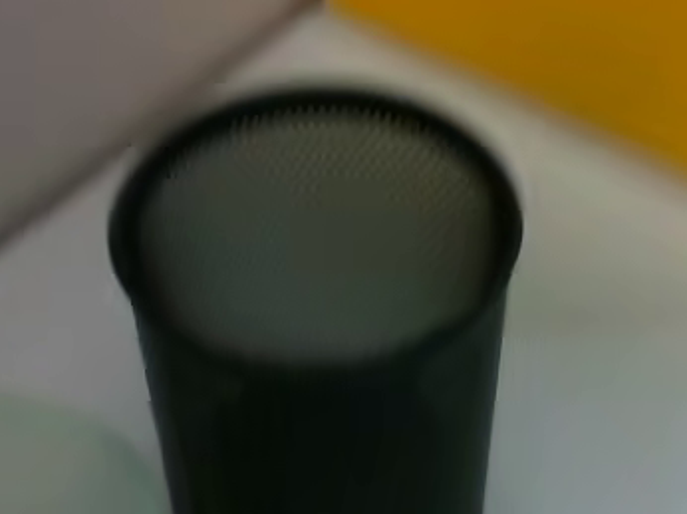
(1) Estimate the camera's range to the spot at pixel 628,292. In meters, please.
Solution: approx. 0.357 meters
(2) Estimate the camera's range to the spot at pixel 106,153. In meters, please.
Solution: approx. 0.404 meters
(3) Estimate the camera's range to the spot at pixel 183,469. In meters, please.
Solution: approx. 0.266 meters
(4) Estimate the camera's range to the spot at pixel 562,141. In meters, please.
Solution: approx. 0.402 meters
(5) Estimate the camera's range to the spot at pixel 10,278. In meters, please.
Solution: approx. 0.365 meters
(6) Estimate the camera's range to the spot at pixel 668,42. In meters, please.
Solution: approx. 0.372 meters
